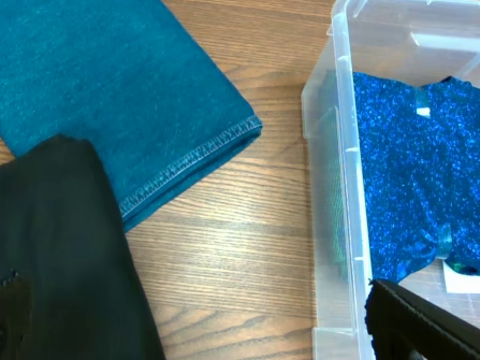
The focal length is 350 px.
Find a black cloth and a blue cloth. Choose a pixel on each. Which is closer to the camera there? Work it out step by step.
Black cloth: pixel (38, 205), depth ≈ 29.0 cm
Blue cloth: pixel (73, 57), depth ≈ 35.8 cm
Comparison: 29.0 < 35.8
Closer: black cloth
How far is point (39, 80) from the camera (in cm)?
35.4
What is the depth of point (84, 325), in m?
0.287
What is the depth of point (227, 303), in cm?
35.0
